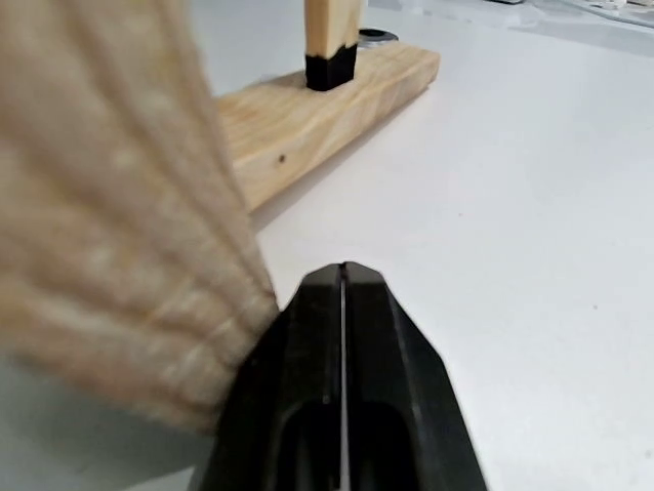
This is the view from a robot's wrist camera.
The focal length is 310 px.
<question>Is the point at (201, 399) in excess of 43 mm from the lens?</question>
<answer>yes</answer>
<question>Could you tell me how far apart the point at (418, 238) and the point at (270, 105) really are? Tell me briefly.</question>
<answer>Looks like 96 mm.</answer>
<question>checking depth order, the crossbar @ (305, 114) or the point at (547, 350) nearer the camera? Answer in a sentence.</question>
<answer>The point at (547, 350) sits closer.</answer>
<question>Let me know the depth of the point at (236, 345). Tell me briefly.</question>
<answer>Close to 70 mm.</answer>
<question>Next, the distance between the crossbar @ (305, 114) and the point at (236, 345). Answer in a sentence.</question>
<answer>It's about 118 mm.</answer>
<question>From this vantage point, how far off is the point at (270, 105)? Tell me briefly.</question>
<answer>155 mm, roughly.</answer>
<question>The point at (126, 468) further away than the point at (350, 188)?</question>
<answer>no</answer>
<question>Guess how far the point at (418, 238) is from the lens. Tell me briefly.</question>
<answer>Somewhere near 134 mm.</answer>
